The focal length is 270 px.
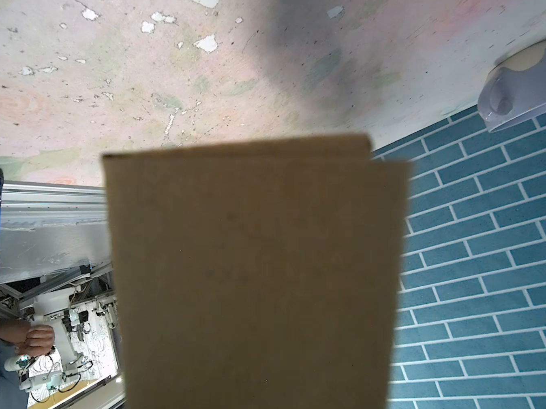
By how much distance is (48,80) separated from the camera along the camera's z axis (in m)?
0.158

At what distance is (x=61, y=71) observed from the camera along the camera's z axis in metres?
0.156

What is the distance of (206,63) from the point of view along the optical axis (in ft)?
0.666

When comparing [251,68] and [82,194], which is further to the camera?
[82,194]

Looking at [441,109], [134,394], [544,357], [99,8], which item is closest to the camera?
[134,394]

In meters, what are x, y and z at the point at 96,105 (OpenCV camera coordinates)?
(-0.134, -0.070, 0.193)

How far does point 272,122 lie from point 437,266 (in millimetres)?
599

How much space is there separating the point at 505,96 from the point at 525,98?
0.021 meters

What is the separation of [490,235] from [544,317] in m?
0.181

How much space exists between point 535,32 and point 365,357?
494mm

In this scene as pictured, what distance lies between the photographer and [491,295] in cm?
68.3

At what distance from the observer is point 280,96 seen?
0.292 m

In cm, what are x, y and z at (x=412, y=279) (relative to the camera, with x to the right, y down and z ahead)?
(34.8, 18.1, 73.9)

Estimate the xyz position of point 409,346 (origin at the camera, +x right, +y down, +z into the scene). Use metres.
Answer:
(0.345, 0.344, 0.739)

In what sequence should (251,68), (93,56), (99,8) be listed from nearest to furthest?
(99,8) → (93,56) → (251,68)

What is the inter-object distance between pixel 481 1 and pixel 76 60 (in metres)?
0.334

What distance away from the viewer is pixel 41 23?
12.8 cm

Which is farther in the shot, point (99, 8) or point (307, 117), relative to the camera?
point (307, 117)

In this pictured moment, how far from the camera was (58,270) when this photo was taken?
2.301 feet

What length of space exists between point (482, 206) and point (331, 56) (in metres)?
0.614

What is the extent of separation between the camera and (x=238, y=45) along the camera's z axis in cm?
20.0

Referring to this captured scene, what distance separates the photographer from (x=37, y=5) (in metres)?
0.121

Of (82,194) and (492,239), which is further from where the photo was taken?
(492,239)
